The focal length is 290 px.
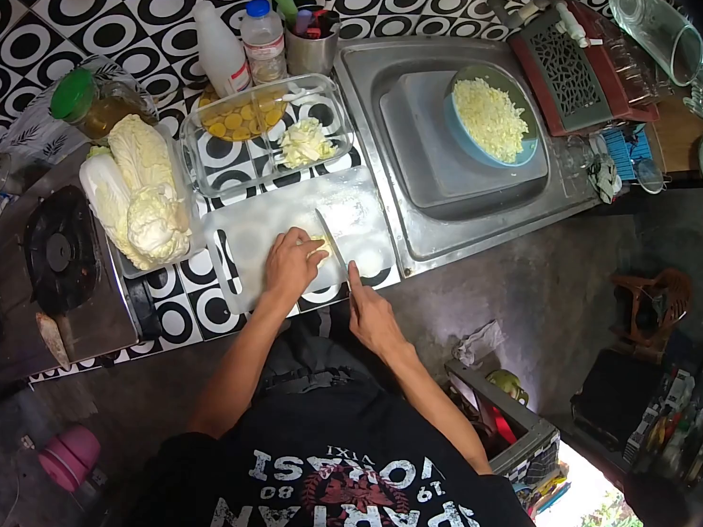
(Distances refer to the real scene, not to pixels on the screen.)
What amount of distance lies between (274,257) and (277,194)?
12.5cm

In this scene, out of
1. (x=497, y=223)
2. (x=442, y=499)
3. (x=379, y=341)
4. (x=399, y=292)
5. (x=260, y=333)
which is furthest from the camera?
(x=399, y=292)

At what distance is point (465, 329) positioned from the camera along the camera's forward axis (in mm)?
1492

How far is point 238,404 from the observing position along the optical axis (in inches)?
13.13

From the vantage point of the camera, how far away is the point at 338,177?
52.3cm

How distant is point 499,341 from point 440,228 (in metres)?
1.319

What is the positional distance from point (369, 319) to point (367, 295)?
0.041 meters

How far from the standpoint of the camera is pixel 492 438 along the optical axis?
1013mm

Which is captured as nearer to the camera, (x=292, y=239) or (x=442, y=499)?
(x=442, y=499)

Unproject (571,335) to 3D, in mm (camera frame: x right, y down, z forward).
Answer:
(1544, 473, 1551)

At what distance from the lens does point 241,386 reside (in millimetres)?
345

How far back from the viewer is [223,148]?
47.2 centimetres

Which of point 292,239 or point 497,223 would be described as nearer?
point 292,239

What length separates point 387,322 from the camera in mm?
440

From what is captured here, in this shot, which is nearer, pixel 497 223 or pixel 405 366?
pixel 405 366

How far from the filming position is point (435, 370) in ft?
4.860

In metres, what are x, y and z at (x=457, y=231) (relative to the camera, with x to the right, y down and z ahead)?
(0.216, -0.065, 0.563)

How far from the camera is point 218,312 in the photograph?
505mm

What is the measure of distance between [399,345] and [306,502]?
0.896 ft

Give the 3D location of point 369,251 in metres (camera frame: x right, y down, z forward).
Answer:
(0.033, -0.022, 0.539)

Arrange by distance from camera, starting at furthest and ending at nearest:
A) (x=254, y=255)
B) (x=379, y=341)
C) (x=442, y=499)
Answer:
(x=254, y=255) → (x=379, y=341) → (x=442, y=499)

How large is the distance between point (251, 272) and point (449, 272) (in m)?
1.176

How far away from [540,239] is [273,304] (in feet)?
5.576
